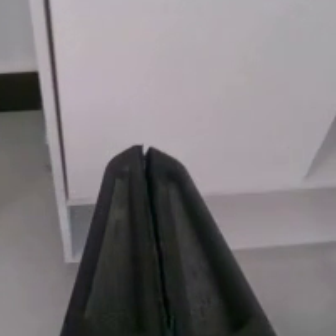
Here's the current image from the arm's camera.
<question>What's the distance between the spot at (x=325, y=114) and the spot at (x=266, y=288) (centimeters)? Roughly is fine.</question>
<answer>Around 25 cm, point to point.</answer>
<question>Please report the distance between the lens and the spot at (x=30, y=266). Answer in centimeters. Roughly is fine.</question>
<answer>Approximately 63 cm.</answer>
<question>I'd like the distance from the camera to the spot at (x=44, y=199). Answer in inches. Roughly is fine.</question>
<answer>It's 27 in away.</answer>
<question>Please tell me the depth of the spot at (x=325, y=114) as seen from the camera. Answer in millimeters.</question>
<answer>Estimated at 478 mm.</answer>
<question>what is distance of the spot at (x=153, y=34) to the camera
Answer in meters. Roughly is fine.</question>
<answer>It's roughly 0.38 m from the lens.</answer>
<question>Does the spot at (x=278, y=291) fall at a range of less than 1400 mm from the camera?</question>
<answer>yes</answer>
